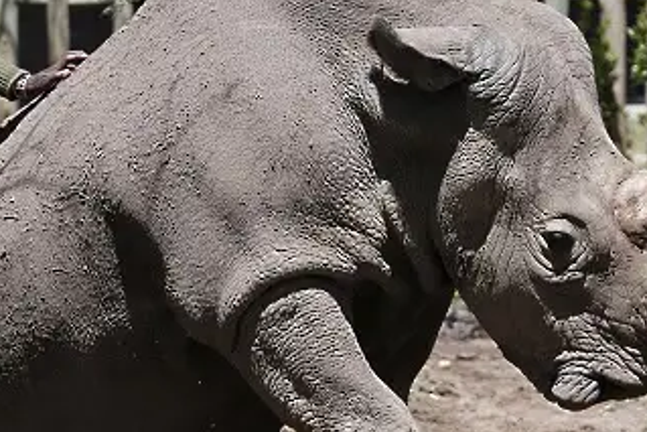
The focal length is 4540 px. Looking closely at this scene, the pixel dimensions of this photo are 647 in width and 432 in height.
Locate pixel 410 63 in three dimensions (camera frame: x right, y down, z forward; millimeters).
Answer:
(236, -411, 12262)

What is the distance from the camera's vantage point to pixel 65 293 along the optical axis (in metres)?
13.0

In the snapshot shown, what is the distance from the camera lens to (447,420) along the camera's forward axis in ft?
56.8

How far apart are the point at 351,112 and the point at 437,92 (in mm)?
258

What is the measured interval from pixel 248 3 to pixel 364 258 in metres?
0.92

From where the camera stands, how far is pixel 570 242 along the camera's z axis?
12.2 meters

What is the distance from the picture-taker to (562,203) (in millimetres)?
12241

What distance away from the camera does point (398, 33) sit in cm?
1217

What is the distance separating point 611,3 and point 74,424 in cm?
1293

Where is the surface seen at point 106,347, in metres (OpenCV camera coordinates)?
(-0.63, 0.38, 13.08)

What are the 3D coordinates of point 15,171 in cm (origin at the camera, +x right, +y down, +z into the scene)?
(-90, -13, 1329)

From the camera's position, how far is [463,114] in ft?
40.6

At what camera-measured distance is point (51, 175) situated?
13010 mm

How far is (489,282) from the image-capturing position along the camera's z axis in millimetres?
12462

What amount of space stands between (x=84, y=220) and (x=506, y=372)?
6.52 m

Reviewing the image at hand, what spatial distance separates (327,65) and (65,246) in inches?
38.4

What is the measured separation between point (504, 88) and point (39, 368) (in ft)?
5.89

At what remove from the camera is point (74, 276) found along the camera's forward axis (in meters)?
13.0
